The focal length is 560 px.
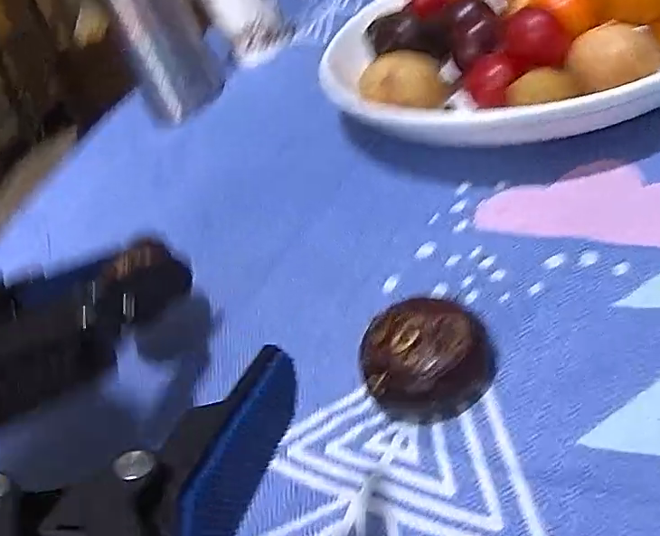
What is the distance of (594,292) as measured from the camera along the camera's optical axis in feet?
0.570

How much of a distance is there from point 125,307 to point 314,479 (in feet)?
0.283

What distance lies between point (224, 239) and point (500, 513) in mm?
200

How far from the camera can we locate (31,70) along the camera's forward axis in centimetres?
169.2

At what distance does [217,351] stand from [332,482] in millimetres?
86

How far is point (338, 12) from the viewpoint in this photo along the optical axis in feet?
1.576

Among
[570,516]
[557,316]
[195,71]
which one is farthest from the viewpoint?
[195,71]

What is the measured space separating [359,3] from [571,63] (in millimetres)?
313

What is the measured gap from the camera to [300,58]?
43.2cm

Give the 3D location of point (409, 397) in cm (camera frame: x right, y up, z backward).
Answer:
(2.3, -3.9, -16.6)

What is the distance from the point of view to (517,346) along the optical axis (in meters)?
0.174

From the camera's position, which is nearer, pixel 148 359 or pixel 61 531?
pixel 61 531

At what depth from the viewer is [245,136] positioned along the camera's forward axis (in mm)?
369

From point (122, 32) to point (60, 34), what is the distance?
1694 millimetres

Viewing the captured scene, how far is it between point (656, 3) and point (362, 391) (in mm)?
211

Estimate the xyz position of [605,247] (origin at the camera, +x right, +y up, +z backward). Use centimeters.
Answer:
(9.8, 0.6, -18.3)

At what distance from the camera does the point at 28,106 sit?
1.796 meters

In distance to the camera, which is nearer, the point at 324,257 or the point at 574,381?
the point at 574,381

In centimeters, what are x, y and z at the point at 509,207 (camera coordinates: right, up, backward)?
(7.3, 2.5, -21.8)

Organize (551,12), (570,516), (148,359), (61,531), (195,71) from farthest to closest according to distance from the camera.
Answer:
1. (195,71)
2. (148,359)
3. (551,12)
4. (570,516)
5. (61,531)

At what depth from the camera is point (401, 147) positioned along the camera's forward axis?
281mm

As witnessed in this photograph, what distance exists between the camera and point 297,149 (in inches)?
12.79

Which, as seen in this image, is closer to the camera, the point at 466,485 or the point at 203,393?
the point at 466,485
